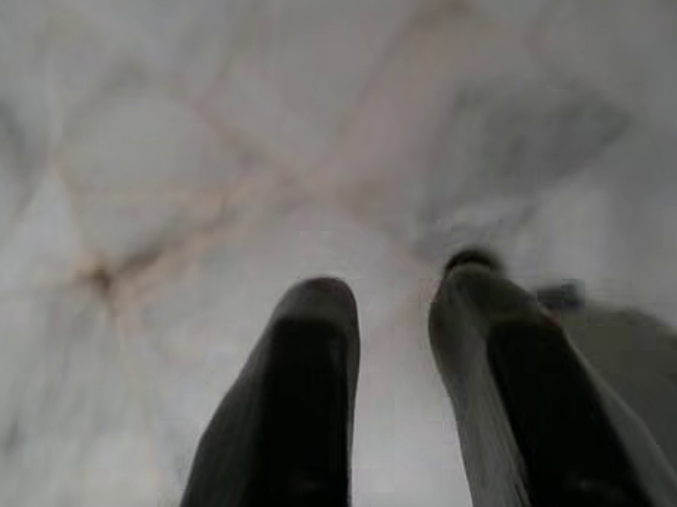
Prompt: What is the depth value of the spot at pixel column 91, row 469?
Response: 27.3 in

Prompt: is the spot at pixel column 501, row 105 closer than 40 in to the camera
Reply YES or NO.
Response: YES

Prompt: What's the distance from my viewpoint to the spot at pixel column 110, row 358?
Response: 27.1 in

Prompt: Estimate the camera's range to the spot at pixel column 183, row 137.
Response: 26.7 in

